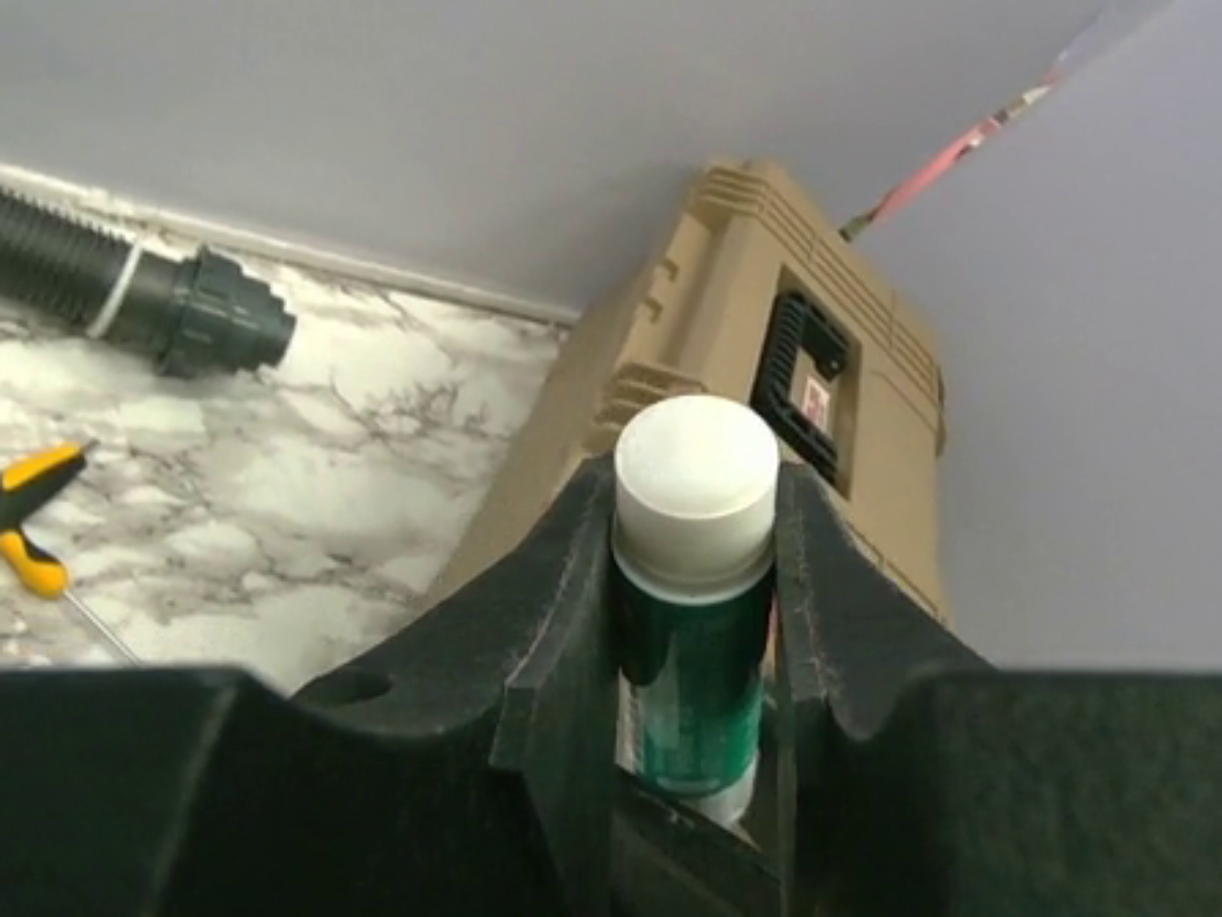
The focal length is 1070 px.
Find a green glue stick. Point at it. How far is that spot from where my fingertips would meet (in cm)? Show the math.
Where the fingertips would meet: pixel (705, 487), depth: about 14.9 cm
Green glue stick: pixel (699, 459), depth: about 11.3 cm
Forward = object depth - fingertip depth = 11.3 - 14.9 = -3.6 cm
Right of the fingertips: about 0.1 cm
Down from the fingertips: about -0.7 cm
Straight-line distance = sqrt(forward^2 + right^2 + down^2) = sqrt((-3.6)^2 + 0.1^2 + (-0.7)^2) = 3.7 cm
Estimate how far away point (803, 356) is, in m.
0.66
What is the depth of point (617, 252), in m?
0.84
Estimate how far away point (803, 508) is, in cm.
12.2
